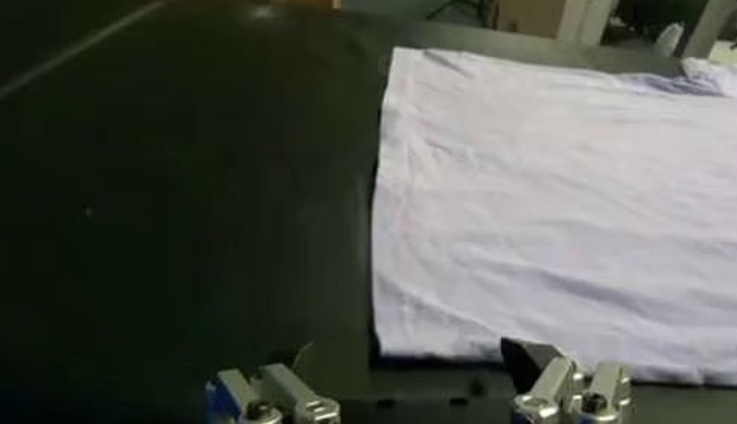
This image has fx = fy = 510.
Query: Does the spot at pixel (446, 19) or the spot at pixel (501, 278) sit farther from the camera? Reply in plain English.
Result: Farther: the spot at pixel (446, 19)
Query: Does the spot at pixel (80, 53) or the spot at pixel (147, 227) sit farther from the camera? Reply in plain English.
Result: Farther: the spot at pixel (80, 53)
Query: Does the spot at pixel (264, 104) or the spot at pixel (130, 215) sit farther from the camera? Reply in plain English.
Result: Farther: the spot at pixel (264, 104)
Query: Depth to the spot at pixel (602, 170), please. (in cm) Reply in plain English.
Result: Roughly 38.9 cm from the viewpoint.
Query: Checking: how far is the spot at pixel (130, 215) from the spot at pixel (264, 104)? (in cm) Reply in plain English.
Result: About 17.1 cm.
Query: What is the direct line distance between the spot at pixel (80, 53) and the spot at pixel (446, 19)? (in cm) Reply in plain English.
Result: Roughly 333.2 cm.
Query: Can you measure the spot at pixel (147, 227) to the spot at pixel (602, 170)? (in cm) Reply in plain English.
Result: About 32.7 cm, straight-line.
